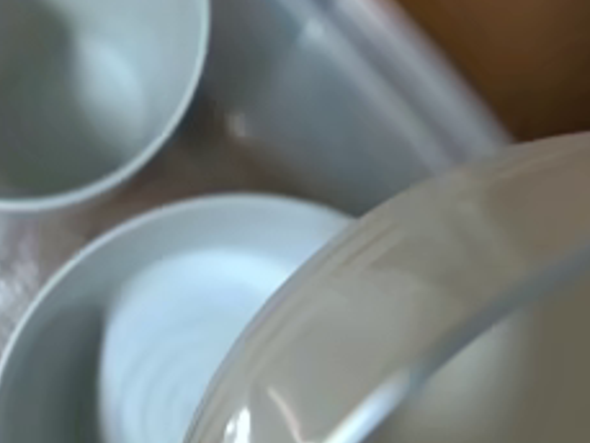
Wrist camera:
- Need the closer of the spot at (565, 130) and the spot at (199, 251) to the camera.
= spot at (199, 251)
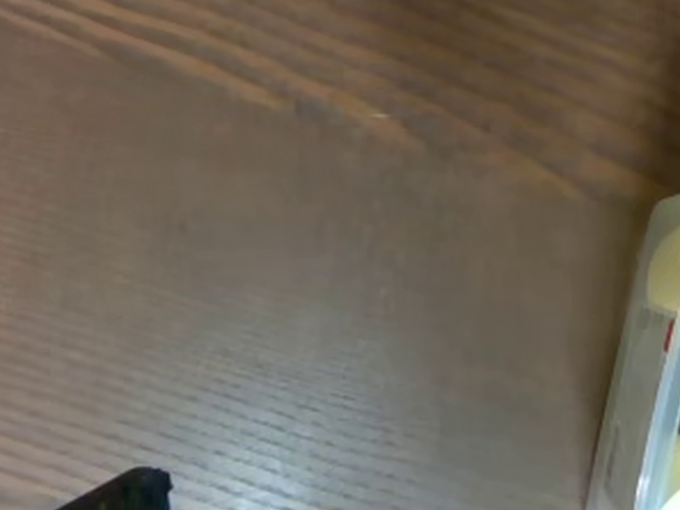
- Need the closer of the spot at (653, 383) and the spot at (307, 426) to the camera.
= spot at (653, 383)
